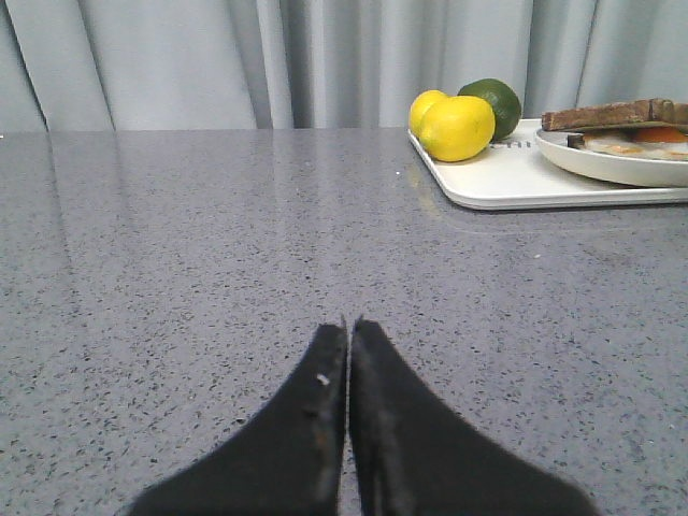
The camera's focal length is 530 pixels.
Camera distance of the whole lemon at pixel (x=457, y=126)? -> approx. 502 millimeters
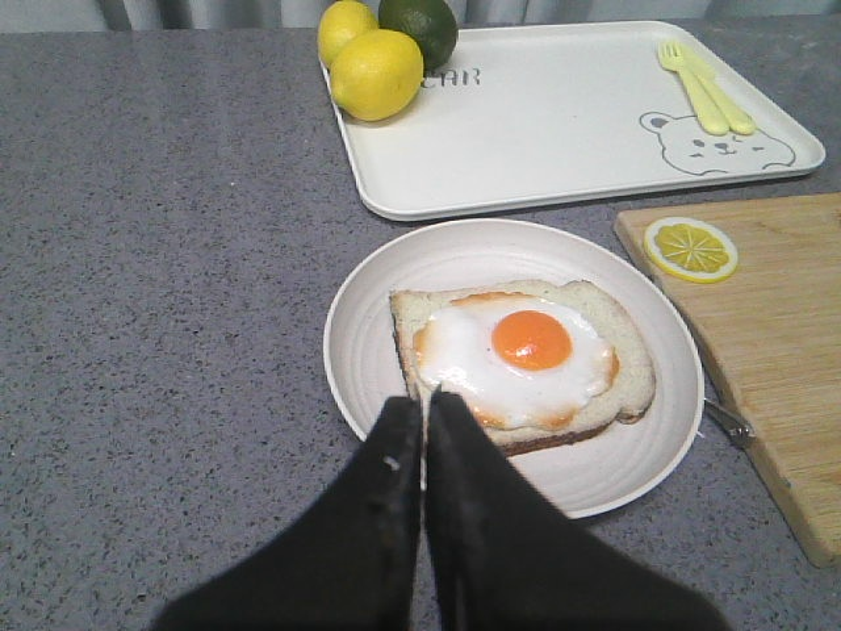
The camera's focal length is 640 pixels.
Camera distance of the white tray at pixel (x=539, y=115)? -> approx. 553 millimeters
